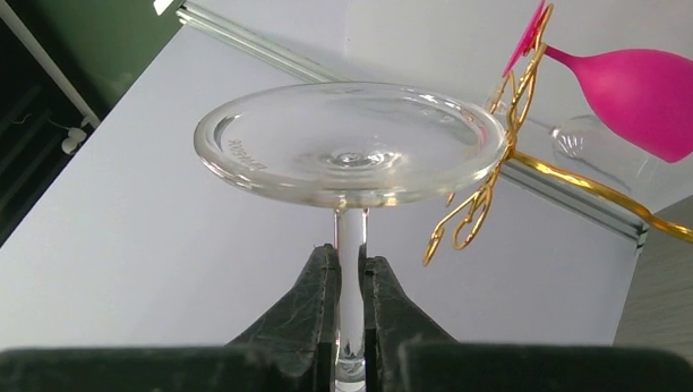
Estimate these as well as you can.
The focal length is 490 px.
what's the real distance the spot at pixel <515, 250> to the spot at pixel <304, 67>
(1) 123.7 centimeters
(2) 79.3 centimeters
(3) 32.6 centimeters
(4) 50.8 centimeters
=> (4) 50.8 centimeters
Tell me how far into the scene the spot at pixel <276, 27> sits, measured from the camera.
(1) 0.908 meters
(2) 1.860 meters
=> (1) 0.908 meters
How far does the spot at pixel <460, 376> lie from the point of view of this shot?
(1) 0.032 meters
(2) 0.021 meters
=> (1) 0.032 meters
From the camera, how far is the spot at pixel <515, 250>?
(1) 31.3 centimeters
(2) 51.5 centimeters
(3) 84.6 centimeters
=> (3) 84.6 centimeters
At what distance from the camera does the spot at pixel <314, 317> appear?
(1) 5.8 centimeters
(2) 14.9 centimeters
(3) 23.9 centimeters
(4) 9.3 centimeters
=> (4) 9.3 centimeters
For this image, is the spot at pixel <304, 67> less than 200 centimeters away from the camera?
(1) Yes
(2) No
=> (1) Yes
